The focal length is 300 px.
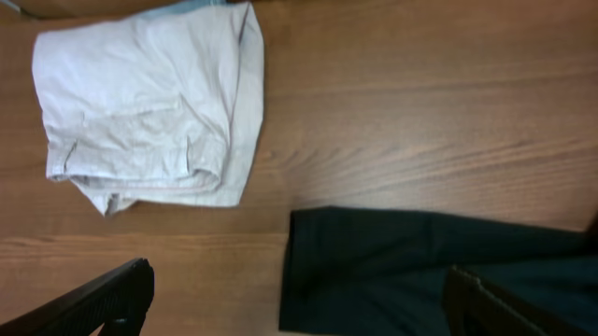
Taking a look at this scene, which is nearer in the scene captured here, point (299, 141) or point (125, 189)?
point (125, 189)

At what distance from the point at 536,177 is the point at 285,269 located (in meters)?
0.376

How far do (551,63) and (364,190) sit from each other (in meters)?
0.336

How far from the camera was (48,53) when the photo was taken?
404 mm

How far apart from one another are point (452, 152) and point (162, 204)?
43.8 centimetres

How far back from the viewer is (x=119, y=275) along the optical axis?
79mm

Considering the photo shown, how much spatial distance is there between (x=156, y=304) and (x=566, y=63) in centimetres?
69.8

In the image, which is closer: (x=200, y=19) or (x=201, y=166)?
(x=201, y=166)

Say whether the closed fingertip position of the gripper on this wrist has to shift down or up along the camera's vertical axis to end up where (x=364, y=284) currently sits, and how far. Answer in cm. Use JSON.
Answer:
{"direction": "down", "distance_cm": 12.5}

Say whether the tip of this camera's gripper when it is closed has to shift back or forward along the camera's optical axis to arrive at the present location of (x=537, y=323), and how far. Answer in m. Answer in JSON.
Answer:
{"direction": "back", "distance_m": 0.035}

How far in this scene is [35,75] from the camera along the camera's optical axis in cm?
40.0

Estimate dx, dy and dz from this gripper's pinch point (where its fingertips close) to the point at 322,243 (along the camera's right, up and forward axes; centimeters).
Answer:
(3.3, -7.2, 33.5)

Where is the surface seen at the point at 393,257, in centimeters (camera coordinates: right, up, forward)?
(13.0, -12.2, 41.9)

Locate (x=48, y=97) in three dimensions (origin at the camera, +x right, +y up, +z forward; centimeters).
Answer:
(-33.2, 9.4, 39.6)

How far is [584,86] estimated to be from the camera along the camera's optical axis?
436mm

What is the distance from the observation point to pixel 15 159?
493mm

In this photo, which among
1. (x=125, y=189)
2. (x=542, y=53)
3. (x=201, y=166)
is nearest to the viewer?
(x=201, y=166)

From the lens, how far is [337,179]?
1.459 feet

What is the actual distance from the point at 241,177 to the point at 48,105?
0.882 ft

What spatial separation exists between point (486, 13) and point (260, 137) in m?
0.400

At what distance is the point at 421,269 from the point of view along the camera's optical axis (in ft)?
1.355

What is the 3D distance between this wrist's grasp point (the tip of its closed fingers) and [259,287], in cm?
36.5

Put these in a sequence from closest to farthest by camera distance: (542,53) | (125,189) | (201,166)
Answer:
1. (201,166)
2. (125,189)
3. (542,53)

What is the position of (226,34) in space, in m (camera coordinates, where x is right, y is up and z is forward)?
(-0.096, 0.176, 0.395)

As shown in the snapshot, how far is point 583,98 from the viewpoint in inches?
17.05

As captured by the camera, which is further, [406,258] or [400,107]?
[400,107]

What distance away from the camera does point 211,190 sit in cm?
40.2
